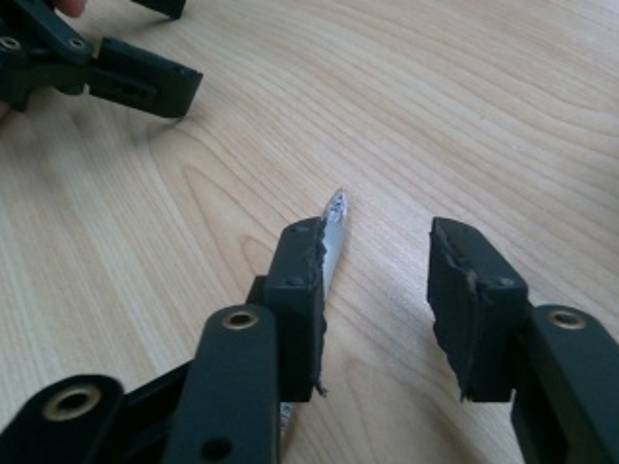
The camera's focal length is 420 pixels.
distance from camera to the thin silver metal ruler at (335,221): 0.139 m
point (449,20) observed depth: 0.197 m
the wooden counter at (476,107) camera depth: 0.162 m
closest to lens, point (159,190) or point (403,395): point (403,395)
